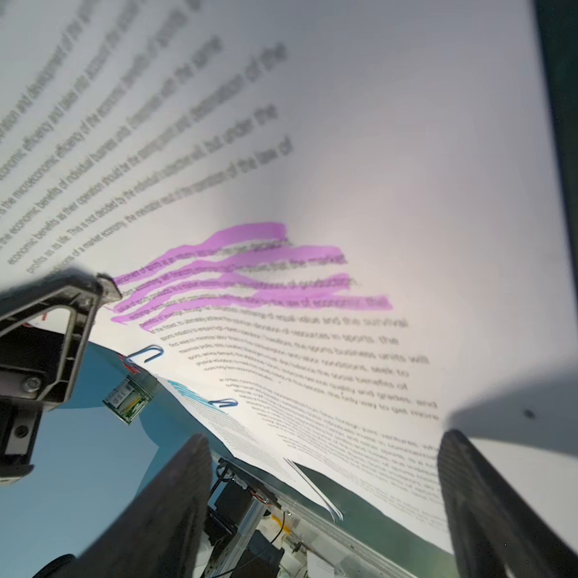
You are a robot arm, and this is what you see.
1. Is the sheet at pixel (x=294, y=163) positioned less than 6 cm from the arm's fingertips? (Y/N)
N
